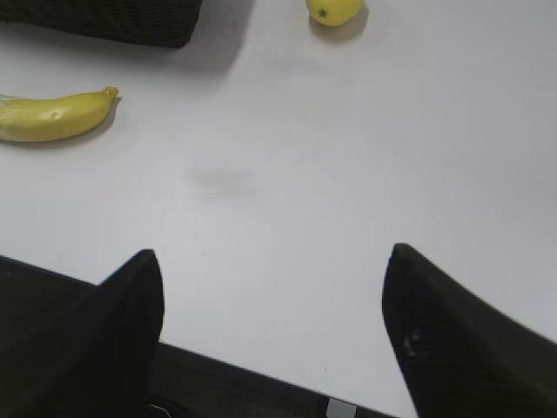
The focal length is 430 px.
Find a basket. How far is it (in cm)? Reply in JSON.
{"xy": [148, 22], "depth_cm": 38.5}
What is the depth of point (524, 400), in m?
0.06
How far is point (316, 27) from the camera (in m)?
0.45
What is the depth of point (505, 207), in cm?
36.7
